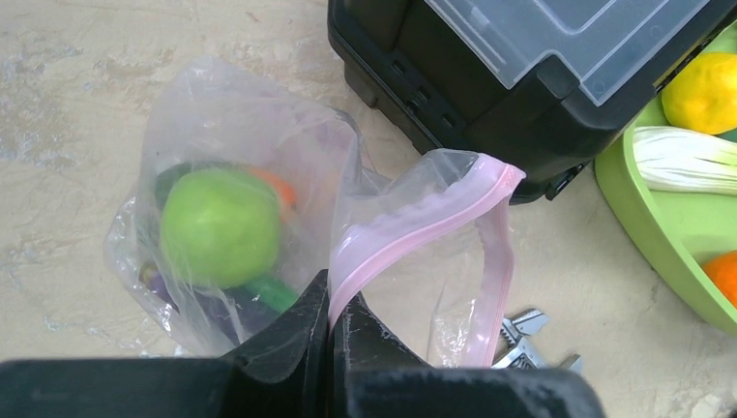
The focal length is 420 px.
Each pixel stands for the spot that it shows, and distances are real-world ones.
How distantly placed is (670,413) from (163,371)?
0.514 m

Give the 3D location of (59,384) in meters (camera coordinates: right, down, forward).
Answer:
(-0.023, 0.013, 0.030)

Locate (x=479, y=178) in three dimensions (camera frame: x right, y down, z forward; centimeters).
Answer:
(3.5, -1.0, 13.4)

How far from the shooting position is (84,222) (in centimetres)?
36.1

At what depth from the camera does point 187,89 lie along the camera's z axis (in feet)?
1.247

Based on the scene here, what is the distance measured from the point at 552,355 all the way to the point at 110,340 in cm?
40.1

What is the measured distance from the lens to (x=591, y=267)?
40.9 centimetres

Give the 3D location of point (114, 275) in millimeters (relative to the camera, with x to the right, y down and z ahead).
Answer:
(-223, 58, 359)

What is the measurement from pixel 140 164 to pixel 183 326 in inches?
5.88

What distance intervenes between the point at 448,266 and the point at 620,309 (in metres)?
0.176

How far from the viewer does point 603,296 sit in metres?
0.407

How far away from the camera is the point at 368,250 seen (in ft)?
0.395

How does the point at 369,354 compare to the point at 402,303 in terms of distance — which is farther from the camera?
the point at 402,303

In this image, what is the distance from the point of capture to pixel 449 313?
38.7cm

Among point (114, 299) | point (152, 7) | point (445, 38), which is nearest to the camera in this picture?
point (445, 38)

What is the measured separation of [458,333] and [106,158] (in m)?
0.357

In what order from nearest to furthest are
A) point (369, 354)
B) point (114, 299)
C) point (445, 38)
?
point (369, 354) → point (445, 38) → point (114, 299)

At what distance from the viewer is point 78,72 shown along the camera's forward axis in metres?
0.374

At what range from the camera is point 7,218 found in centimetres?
35.4

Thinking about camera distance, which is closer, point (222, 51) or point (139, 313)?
point (139, 313)

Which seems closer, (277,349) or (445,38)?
(277,349)

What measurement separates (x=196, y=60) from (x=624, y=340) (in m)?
0.488

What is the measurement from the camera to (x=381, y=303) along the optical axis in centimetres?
38.1
